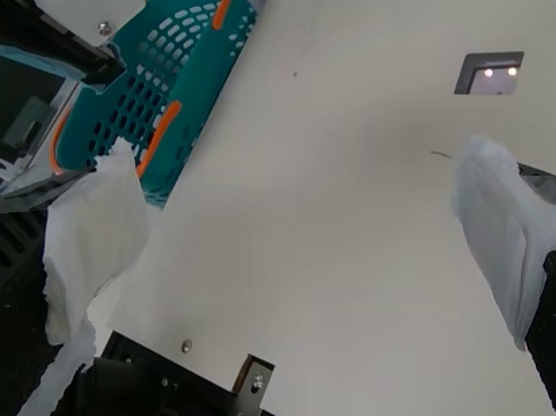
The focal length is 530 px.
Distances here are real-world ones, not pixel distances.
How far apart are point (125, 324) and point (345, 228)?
321mm

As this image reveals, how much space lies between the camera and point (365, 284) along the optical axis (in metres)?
0.50

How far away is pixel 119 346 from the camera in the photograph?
0.67 m

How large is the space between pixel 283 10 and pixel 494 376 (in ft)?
1.90

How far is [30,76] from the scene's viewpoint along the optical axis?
1229 millimetres

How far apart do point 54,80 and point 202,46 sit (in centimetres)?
67.6

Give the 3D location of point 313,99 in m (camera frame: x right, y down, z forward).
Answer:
(0.044, -0.134, 0.646)

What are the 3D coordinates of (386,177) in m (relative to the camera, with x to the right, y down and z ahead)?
(0.110, -0.031, 0.533)

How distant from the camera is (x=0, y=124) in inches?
46.60

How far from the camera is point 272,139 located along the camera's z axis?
0.66 metres

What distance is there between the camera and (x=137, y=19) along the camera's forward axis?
0.93 meters

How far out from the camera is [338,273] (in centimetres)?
52.2

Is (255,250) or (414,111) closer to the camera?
(414,111)

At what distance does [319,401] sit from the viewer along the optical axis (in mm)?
481

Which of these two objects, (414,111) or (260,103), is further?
(260,103)

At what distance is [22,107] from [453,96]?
3.360ft

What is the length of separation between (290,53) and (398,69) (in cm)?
18.4

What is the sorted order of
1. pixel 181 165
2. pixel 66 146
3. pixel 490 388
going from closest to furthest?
pixel 490 388 < pixel 181 165 < pixel 66 146

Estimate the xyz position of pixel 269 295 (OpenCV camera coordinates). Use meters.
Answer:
(-0.007, 0.090, 0.564)

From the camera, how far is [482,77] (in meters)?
0.51

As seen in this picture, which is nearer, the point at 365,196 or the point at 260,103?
the point at 365,196

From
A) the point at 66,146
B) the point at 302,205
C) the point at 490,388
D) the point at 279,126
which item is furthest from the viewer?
the point at 66,146

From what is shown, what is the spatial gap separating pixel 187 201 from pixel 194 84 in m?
0.16
